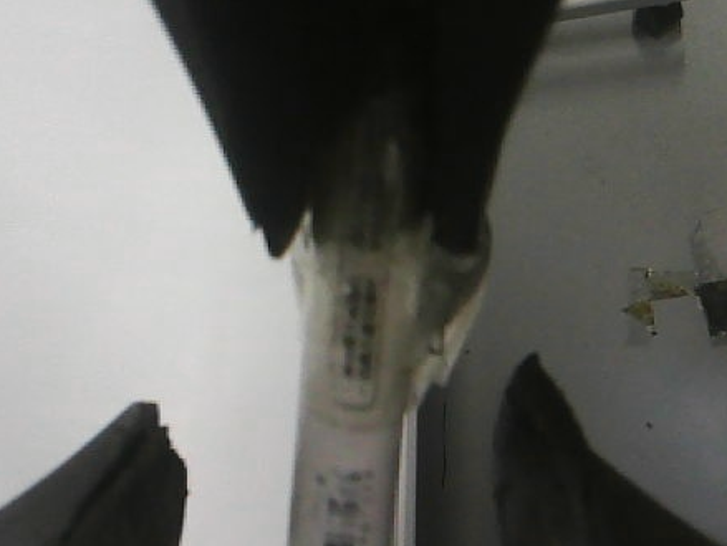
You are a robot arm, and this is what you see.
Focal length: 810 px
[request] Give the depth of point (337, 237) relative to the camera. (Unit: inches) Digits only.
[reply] 3.8
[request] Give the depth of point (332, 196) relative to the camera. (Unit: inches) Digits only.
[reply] 3.7
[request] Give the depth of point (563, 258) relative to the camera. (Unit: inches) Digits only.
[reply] 43.0
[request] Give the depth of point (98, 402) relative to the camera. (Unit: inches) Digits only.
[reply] 11.9
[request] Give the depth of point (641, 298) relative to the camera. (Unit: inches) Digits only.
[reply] 41.1
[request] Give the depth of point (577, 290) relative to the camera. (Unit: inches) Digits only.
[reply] 42.2
